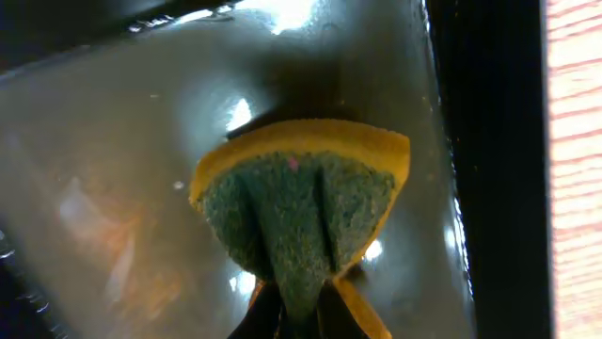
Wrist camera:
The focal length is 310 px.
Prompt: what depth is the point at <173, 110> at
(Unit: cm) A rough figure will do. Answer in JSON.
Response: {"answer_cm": 11}

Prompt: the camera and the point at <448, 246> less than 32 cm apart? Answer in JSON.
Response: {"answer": true}

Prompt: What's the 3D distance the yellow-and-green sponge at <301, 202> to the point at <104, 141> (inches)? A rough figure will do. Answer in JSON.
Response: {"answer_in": 3}

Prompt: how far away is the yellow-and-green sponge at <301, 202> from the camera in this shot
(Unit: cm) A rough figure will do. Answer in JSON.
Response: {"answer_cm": 8}

